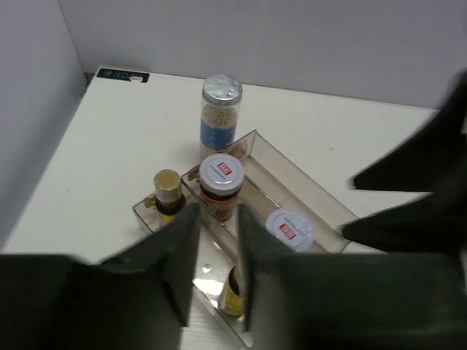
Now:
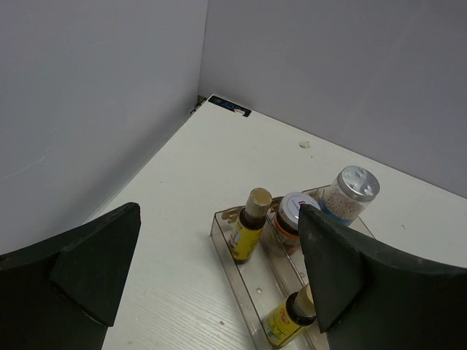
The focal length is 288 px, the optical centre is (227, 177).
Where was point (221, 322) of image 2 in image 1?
hidden
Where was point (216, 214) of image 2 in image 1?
[134, 207]
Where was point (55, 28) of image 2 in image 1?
out of view
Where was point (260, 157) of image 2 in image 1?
[173, 124]
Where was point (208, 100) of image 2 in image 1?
[96, 75]
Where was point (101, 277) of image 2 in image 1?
on the gripper
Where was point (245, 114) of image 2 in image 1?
[143, 80]
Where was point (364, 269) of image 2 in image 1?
on the gripper
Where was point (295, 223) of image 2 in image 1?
[219, 190]
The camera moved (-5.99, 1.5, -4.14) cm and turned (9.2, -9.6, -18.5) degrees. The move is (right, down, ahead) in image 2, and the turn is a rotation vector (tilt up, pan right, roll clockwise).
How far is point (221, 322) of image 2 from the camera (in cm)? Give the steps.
In image 1: hidden, so can't triangulate
Estimated depth ~ 39.3 cm
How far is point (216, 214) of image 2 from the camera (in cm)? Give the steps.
In image 1: (134, 207)
Lens distortion: small
Without the rotation = (134, 207) rotated by (-9.2, 9.6, 18.5) degrees = (171, 229)
Shift in x = 171 - 216 = -45 px
Pixels from centre = 171 - 227 = -56 px
Depth = (focal length * move right - pixels from centre * move ahead) / shift = (288 * (-5.99) - (-56) * (-4.14)) / (-45) = (-1725.12 - 231.84) / (-45) = -1956.96 / (-45) = 43.5 cm
